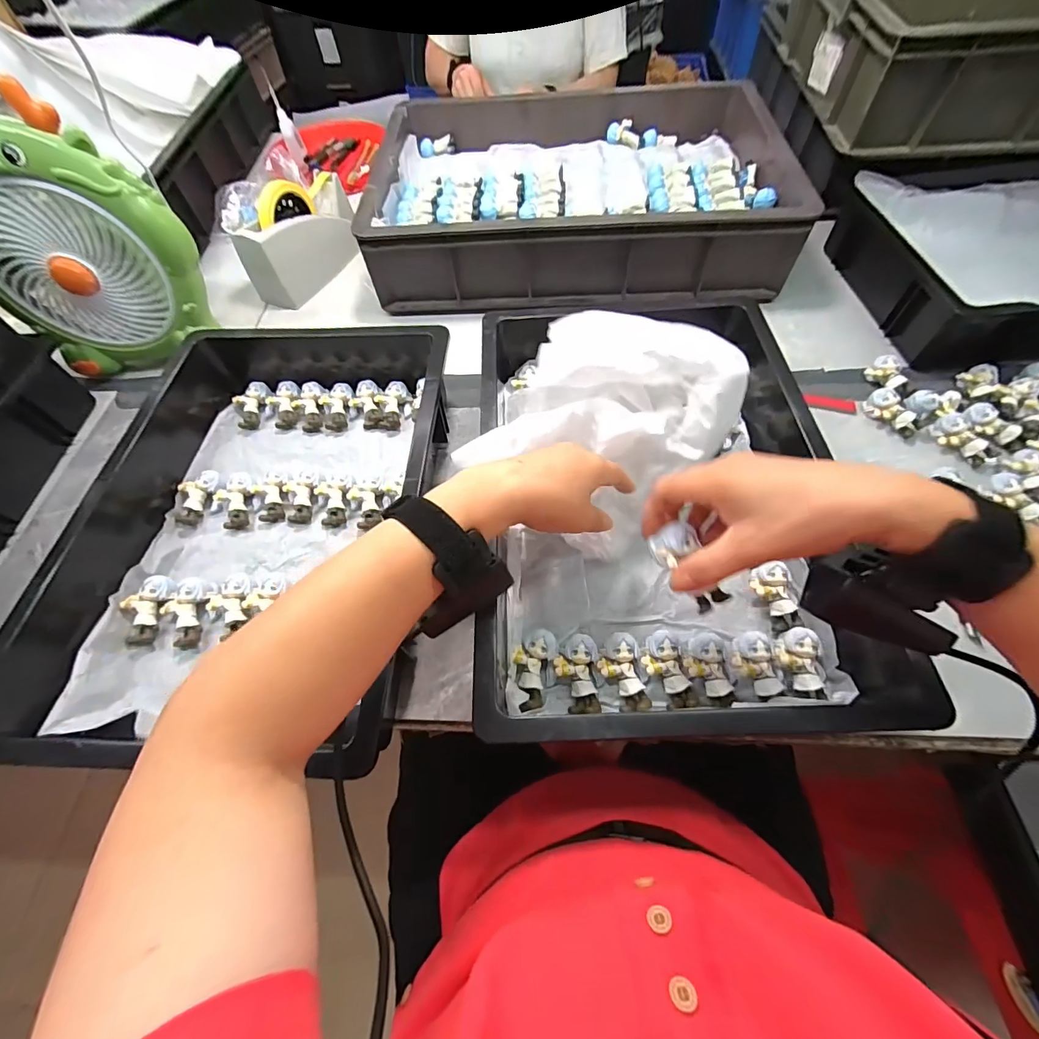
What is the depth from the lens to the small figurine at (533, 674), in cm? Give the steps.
Opposite edges: (541, 629), (521, 712)
True span across the line of sight ≈ 7.6 cm
Span in pixels = sqrt((541 - 521)^2 + (712 - 629)^2) = 85 px
Focal length ≈ 440 px
Depth = focal length * true span / span in pixels = 440 * 7.6 / 85 = 39.3 cm
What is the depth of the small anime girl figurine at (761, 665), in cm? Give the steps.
Opposite edges: (744, 632), (766, 701)
True span across the line of sight ≈ 6.2 cm
Span in pixels = sqrt((766 - 744)^2 + (701 - 632)^2) = 72 px
Depth = focal length * true span / span in pixels = 440 * 6.2 / 72 = 37.9 cm
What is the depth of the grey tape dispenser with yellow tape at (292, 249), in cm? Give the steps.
Opposite edges: (268, 181), (322, 290)
True span across the line of sight ≈ 19.0 cm
Span in pixels = sqrt((322 - 268)^2 + (290 - 181)^2) = 122 px
Depth = focal length * true span / span in pixels = 440 * 19.0 / 122 = 68.5 cm
